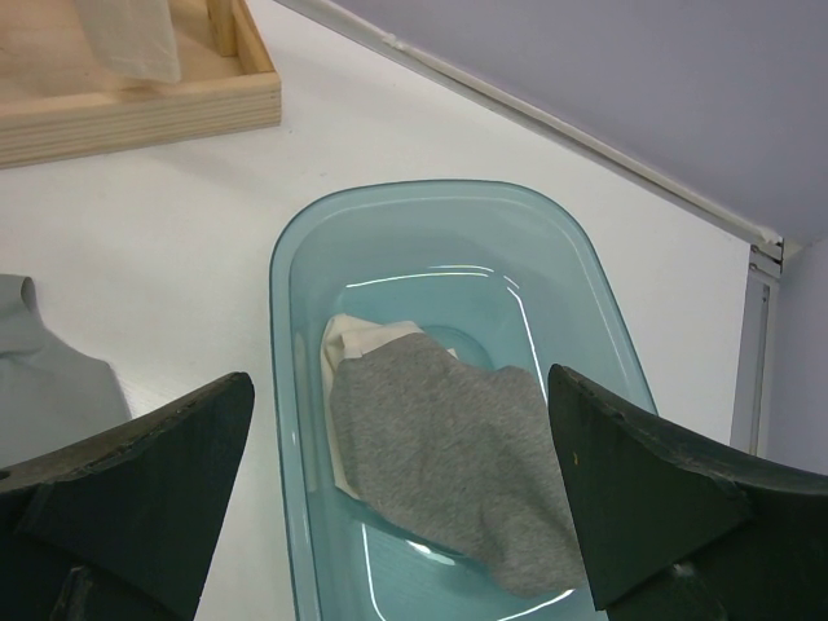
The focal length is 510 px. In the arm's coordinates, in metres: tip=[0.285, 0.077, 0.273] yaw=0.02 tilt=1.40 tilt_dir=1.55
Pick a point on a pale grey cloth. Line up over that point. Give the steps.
Pale grey cloth: pixel (446, 446)
Where the gripper would land: (334, 514)
Gap right in the picture ≈ 0.068 m
Gap up in the picture ≈ 0.036 m
Picture right, in the arm's axes = (cos(yaw), sin(yaw)) = (cos(0.02), sin(0.02)) = (1.000, 0.020)
Picture up, in the arm's axes = (-sin(yaw), cos(yaw)) = (-0.020, 1.000)
Move = gap right * picture right + gap up * picture up = 0.068 * (1.000, 0.020) + 0.036 * (-0.020, 1.000) = (0.067, 0.037) m
New position = tip + move = (0.285, 0.077) + (0.067, 0.037) = (0.352, 0.114) m
Length of the move = sqrt(0.067^2 + 0.037^2) = 0.077 m
Lined up before the move (within 0.02 m)? 0.077 >= 0.02, so no
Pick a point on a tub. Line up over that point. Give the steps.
Tub: pixel (484, 261)
Where the gripper would land: (334, 514)
Gap right in the picture ≈ 0.113 m
Gap up in the picture ≈ 0.206 m
Picture right, in the arm's axes = (cos(yaw), sin(yaw)) = (cos(0.02), sin(0.02)) = (1.000, 0.020)
Picture up, in the arm's axes = (-sin(yaw), cos(yaw)) = (-0.020, 1.000)
Move = gap right * picture right + gap up * picture up = 0.113 * (1.000, 0.020) + 0.206 * (-0.020, 1.000) = (0.109, 0.208) m
New position = tip + move = (0.285, 0.077) + (0.109, 0.208) = (0.394, 0.285) m
Length of the move = sqrt(0.109^2 + 0.208^2) = 0.235 m
Lined up before the move (within 0.02 m)? 0.235 >= 0.02, so no
